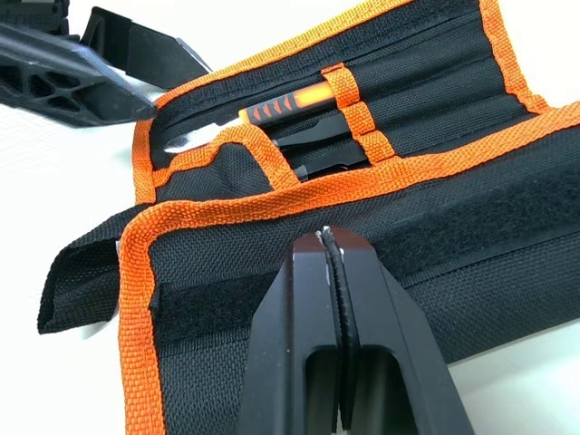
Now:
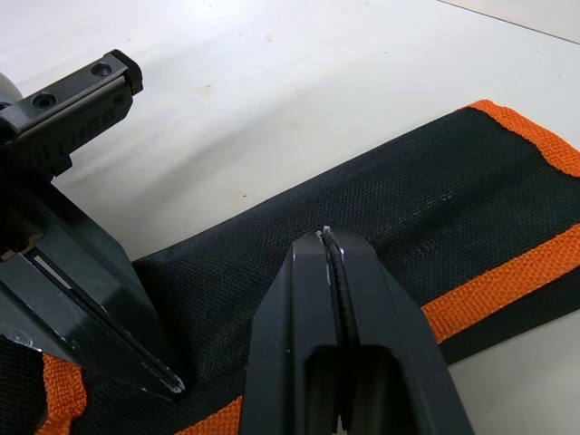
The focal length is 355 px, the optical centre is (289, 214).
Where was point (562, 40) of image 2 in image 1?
out of view
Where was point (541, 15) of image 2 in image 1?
out of view
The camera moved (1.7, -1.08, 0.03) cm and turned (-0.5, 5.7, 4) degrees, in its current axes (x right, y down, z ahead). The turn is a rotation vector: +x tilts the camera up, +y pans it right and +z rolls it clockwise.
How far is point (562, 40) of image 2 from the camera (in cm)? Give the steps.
In image 1: out of view, so can't triangulate
Estimated depth ≈ 17.2 cm
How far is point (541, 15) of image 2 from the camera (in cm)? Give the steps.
In image 1: out of view, so can't triangulate
Estimated depth ≈ 18.7 cm
